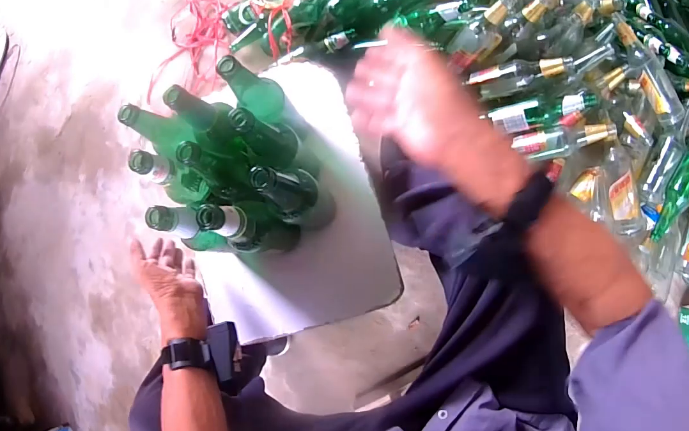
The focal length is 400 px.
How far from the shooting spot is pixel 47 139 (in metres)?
1.025

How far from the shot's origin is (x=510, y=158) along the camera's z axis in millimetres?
278

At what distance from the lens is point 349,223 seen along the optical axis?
0.609m

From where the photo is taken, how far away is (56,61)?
1055 mm

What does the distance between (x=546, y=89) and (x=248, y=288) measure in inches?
28.56

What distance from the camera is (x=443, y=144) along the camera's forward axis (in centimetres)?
29.7

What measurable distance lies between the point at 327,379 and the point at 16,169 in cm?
126.7

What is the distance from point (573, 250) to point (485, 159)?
0.335 ft

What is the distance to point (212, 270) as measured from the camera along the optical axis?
2.105ft

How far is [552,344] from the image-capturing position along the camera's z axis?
14.12 inches

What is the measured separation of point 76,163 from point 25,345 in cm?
62.1

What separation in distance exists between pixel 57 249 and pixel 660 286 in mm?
1602

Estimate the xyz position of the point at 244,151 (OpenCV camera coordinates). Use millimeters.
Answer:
(-130, -83, 496)

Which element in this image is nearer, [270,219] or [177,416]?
[177,416]

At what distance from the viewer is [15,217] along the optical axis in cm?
101.5

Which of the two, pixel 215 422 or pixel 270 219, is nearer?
pixel 215 422

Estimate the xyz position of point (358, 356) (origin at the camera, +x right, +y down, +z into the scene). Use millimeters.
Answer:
(29, 304, 817)

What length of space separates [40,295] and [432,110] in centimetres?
128.5

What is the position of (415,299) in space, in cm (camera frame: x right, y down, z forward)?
(14.9, 17.7, 81.0)

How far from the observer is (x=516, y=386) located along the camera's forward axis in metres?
0.377
